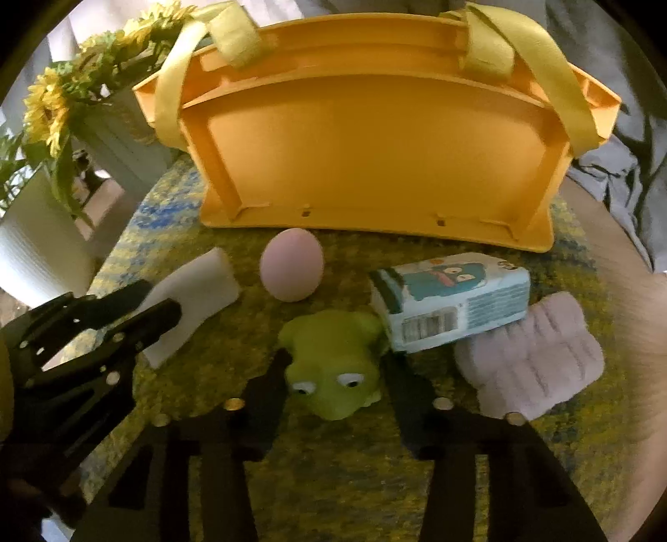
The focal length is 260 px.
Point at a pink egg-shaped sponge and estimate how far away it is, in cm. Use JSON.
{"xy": [292, 258], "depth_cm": 12.8}
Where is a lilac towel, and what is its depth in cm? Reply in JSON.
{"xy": [526, 365], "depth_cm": 8.3}
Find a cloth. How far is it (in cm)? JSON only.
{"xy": [353, 484], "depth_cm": 9.6}
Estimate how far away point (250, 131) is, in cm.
12.6
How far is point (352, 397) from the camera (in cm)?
9.3
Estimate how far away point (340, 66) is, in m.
0.083
